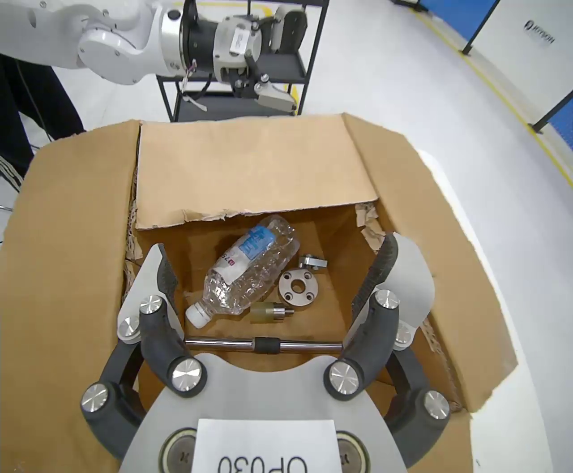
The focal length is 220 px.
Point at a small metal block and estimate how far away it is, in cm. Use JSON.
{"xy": [313, 261], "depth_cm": 32.5}
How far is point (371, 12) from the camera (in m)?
2.33
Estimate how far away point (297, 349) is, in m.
0.27
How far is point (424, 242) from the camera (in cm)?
19.7
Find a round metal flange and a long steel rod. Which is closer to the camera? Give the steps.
Round metal flange: pixel (296, 287), depth ≈ 31.8 cm
Long steel rod: pixel (265, 345), depth ≈ 27.1 cm
Compare the depths: 27.1 < 31.8
Closer: long steel rod
